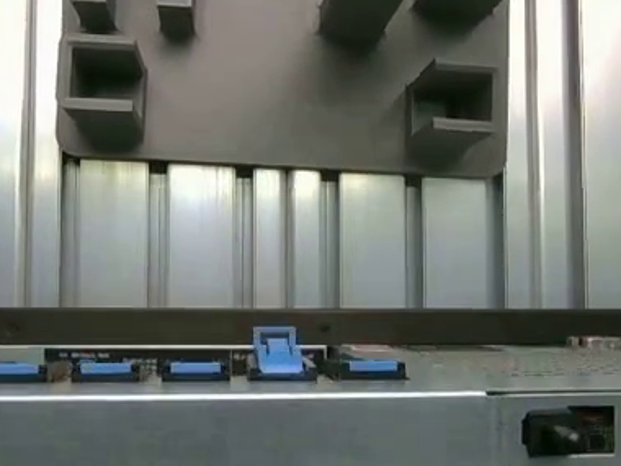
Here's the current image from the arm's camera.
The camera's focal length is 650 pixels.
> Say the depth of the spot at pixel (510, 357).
The depth is 226 mm.
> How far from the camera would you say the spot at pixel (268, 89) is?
It's 306 mm away.
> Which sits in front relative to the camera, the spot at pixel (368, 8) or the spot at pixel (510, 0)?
The closer one is the spot at pixel (368, 8).
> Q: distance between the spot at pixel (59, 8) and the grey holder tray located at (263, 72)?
Around 101 mm, point to point.
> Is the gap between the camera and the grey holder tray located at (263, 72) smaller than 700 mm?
yep
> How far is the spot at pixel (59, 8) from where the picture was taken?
Roughly 302 mm.
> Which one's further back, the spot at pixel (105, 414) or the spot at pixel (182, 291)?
The farther one is the spot at pixel (182, 291).
